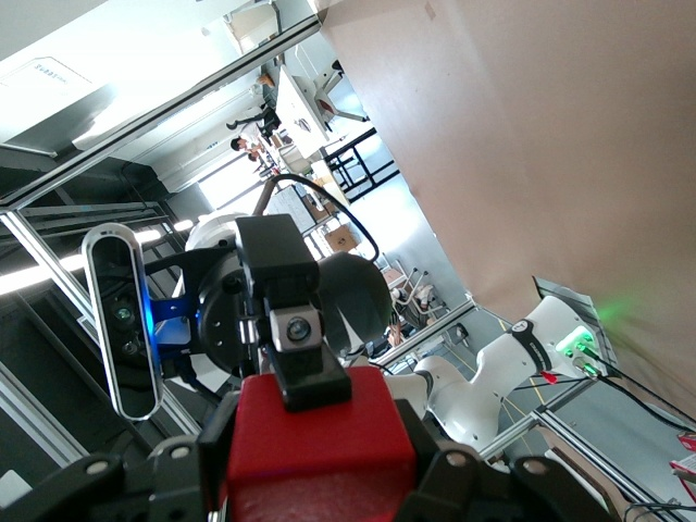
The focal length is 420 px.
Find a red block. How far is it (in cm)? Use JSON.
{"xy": [334, 462], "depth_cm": 11.3}
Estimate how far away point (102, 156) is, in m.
1.359
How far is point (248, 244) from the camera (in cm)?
18.2
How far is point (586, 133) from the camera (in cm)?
61.2
